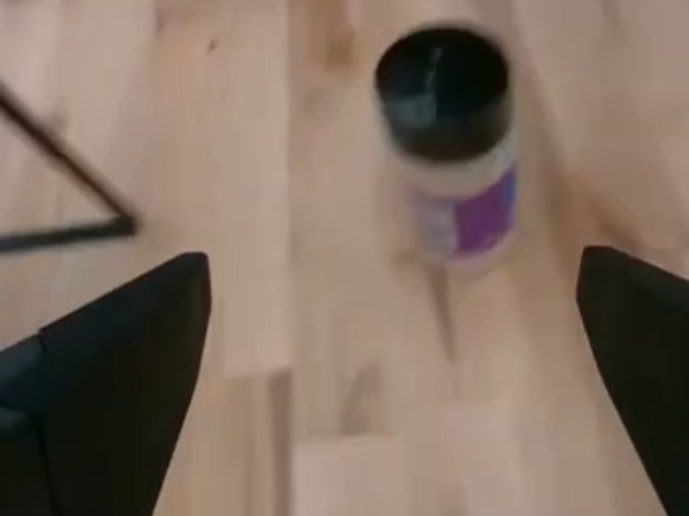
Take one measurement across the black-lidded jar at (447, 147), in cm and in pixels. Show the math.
Physical span ~ 4.1 cm
Endpoints: (394, 152), (514, 141)
Span in the image = sqrt((514 - 394)**2 + (152 - 141)**2) = 121 px
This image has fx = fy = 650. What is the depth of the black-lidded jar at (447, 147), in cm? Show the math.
Depth = focal length * physical span / span in the image = 650 * 4.1 / 121 = 22.0 cm
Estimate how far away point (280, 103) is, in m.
0.37
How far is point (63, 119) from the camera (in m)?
0.40
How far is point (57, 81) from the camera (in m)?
0.42
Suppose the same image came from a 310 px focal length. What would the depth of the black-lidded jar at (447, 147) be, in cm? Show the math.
Depth = focal length * physical span / span in the image = 310 * 4.1 / 121 = 10.5 cm
